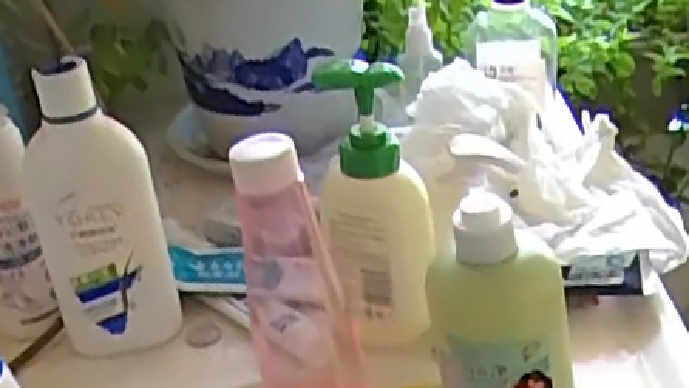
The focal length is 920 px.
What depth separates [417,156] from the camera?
0.60 metres

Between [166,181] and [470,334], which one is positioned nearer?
[470,334]

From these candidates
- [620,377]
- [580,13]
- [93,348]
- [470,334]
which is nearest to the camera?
[470,334]

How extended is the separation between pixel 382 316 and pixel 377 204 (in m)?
0.08

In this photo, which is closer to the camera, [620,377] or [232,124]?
[620,377]

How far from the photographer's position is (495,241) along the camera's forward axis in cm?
45.3

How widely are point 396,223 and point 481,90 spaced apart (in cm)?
14.9

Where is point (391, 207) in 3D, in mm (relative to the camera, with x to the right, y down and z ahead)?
(28, 8, 546)

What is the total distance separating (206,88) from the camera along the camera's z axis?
0.82m

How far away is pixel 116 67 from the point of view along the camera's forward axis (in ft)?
2.76

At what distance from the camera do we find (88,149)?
553 millimetres

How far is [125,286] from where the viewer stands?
1.951 feet

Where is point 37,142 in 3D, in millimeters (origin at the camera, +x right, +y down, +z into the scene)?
(-187, -31, 567)

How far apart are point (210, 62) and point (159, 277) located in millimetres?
252

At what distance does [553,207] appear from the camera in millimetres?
641

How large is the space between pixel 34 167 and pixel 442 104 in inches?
10.41

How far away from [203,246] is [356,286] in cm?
15.9

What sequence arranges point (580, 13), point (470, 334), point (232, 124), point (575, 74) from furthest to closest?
1. point (580, 13)
2. point (575, 74)
3. point (232, 124)
4. point (470, 334)

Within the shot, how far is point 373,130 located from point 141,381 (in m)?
0.23

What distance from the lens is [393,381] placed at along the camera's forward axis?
1.973 ft

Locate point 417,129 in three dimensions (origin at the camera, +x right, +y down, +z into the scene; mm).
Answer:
(48, -42, 593)

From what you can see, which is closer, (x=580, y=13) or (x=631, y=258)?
(x=631, y=258)

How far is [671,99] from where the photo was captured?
1213 mm
